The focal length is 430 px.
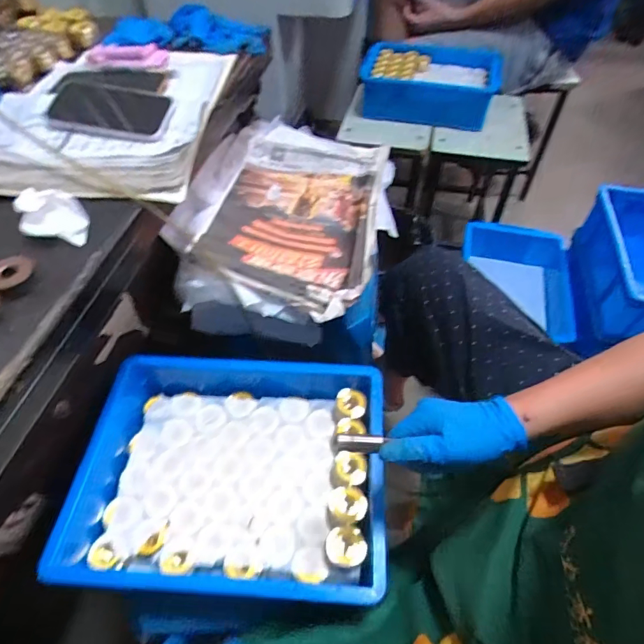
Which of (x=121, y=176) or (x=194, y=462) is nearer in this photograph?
(x=121, y=176)

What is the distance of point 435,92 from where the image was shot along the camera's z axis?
1066 mm

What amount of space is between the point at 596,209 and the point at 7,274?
1.039 m

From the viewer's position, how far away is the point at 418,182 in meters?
1.456

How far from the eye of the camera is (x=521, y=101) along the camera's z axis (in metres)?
1.187

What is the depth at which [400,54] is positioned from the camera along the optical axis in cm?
112.0

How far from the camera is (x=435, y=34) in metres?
1.134

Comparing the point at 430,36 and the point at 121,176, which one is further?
the point at 430,36

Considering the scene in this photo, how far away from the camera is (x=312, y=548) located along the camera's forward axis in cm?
48.9

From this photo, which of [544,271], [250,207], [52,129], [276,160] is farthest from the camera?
[544,271]

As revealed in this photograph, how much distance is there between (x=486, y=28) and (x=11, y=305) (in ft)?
4.062

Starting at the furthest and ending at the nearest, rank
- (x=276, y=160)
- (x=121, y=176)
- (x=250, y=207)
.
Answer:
(x=276, y=160) > (x=250, y=207) > (x=121, y=176)

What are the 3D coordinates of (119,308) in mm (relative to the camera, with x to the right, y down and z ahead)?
(-279, -19, 596)

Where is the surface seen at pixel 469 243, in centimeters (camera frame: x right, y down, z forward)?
(37.5, -20.0, 110.0)

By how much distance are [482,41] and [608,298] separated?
770 millimetres

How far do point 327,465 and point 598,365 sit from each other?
1.063 ft

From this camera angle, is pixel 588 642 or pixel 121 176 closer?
pixel 588 642

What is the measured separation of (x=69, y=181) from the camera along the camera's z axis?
0.477 m

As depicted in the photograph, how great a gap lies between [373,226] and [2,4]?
702 mm

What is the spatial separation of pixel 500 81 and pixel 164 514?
120.9 centimetres

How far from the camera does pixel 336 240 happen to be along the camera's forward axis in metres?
0.707

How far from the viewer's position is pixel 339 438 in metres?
0.362

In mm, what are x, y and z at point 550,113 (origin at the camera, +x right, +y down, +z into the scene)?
(703, -642, 1332)
